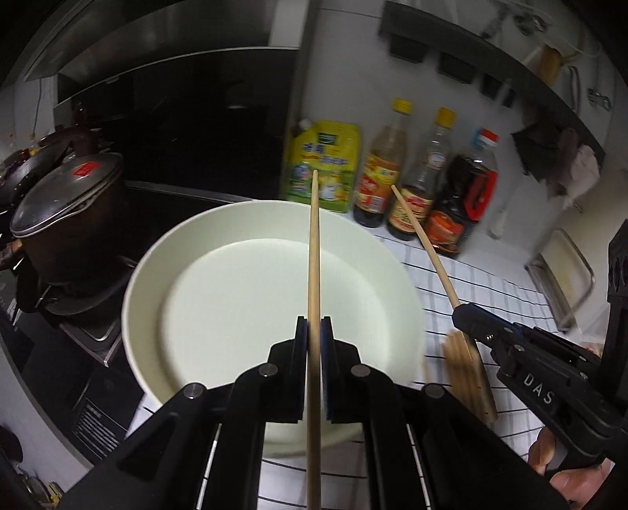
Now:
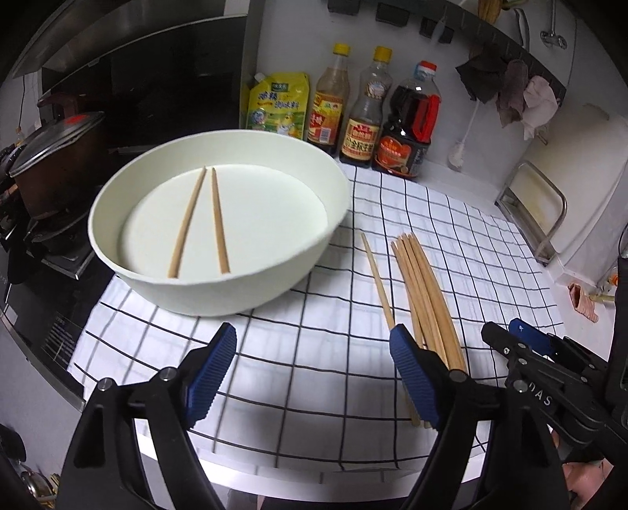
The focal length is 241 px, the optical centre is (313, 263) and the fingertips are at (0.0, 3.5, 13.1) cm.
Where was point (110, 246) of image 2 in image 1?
[147, 337]
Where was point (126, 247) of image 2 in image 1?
[166, 339]
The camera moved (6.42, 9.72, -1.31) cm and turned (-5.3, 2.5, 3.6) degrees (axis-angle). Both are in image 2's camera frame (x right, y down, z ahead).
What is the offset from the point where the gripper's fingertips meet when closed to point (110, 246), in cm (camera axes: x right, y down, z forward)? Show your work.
Same point in image 1: (147, 337)
Lens distortion: too large to triangulate
Depth by eye ≈ 19.0 cm
Right of the camera ≈ -21.9 cm
Down from the camera ≈ -1.9 cm
Offset = (right, down, depth) - fingertips = (-21.9, -1.9, 19.0) - (0.0, 3.5, 13.1) = (-21.9, -5.4, 5.9) cm
Between the fingers? no
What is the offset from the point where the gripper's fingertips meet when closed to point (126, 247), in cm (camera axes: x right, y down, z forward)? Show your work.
Same point in image 1: (166, 339)
Lens distortion: too large to triangulate
Depth by eye ≈ 21.3 cm
Right of the camera ≈ -21.4 cm
Down from the camera ≈ -1.9 cm
Offset = (right, down, depth) - fingertips = (-21.4, -1.9, 21.3) - (0.0, 3.5, 13.1) = (-21.4, -5.4, 8.2) cm
Between the fingers? no
